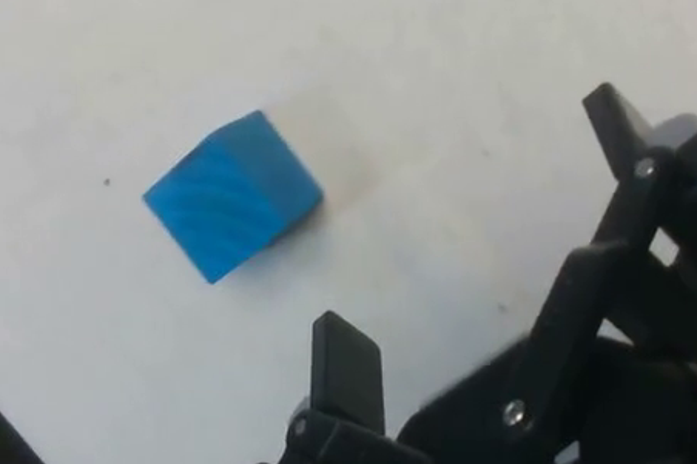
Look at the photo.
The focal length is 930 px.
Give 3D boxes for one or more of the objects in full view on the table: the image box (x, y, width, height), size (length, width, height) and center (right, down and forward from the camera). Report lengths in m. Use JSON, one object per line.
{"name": "blue wooden cube", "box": [143, 111, 179, 173], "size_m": [0.049, 0.049, 0.051], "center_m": [-0.048, -0.017, 0.423]}

